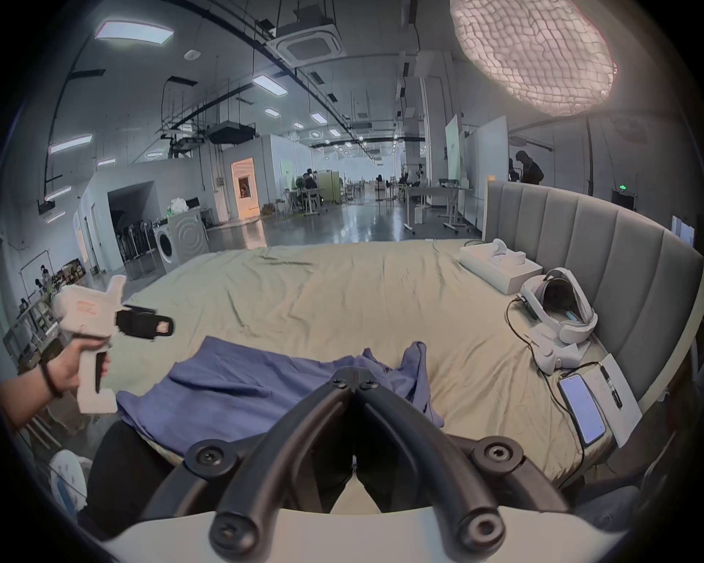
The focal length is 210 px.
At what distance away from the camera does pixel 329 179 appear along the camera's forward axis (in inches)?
254.75

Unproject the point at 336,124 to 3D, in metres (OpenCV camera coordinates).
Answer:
(-0.542, -5.590, 6.069)

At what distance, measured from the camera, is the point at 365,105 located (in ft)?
18.843

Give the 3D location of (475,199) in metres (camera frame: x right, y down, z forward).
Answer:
(2.199, -1.458, 3.117)

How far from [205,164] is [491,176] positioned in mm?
8509

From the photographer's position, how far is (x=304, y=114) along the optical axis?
576.2 cm

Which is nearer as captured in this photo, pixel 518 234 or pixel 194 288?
pixel 518 234

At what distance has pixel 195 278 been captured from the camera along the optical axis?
866 millimetres

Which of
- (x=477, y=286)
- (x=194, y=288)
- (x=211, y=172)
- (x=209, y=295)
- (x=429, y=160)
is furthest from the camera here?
(x=211, y=172)

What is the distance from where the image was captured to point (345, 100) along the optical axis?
5.758 m

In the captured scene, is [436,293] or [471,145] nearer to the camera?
[436,293]

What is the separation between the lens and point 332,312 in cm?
55.4

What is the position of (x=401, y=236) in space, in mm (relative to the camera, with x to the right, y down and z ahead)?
(744, -685, 3051)

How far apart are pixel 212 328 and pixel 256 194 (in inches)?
299.60

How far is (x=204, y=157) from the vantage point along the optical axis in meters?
5.445

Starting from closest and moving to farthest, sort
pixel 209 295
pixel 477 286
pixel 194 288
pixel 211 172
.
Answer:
1. pixel 477 286
2. pixel 209 295
3. pixel 194 288
4. pixel 211 172

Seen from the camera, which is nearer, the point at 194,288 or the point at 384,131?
the point at 194,288

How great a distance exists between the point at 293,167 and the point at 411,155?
13.717 feet

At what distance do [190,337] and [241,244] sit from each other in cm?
376.8

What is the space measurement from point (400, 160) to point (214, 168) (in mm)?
6688

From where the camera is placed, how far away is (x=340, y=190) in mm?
6584

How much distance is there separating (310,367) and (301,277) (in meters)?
0.435

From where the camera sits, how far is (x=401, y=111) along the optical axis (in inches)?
219.75
